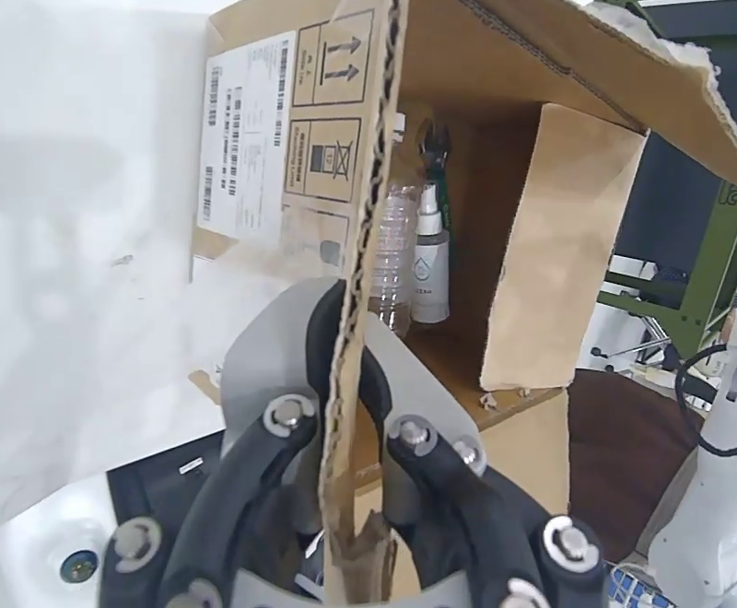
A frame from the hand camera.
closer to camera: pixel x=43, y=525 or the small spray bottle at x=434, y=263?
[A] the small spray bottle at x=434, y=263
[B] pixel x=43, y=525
A
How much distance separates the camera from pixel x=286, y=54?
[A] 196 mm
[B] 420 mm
A
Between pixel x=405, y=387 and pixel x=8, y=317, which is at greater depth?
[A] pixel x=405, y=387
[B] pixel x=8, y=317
B
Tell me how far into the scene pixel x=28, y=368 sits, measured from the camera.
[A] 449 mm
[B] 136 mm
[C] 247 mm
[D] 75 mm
C
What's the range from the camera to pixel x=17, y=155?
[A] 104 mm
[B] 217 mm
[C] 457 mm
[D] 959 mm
B
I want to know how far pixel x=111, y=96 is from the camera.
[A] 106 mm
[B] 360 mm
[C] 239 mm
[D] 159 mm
C
